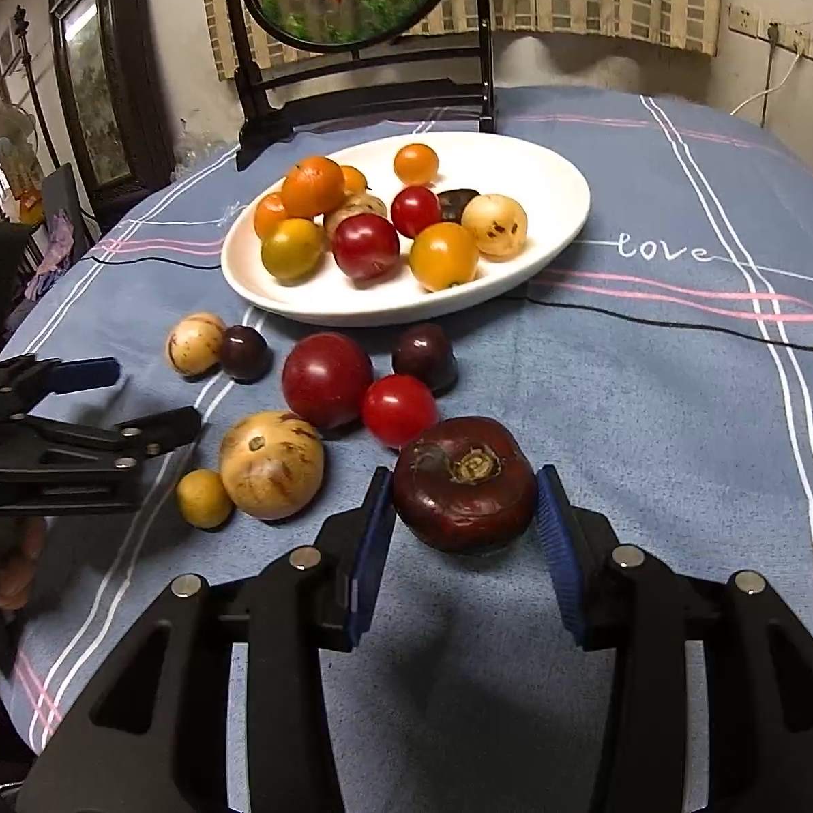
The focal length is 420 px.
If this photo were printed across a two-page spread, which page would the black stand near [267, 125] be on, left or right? left
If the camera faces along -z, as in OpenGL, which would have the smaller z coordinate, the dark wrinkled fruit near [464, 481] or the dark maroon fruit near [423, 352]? the dark maroon fruit
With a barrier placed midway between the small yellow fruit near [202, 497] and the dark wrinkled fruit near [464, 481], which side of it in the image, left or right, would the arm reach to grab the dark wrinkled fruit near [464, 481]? right
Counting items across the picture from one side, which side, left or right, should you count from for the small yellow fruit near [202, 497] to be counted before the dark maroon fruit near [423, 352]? left
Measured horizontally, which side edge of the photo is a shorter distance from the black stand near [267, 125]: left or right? left
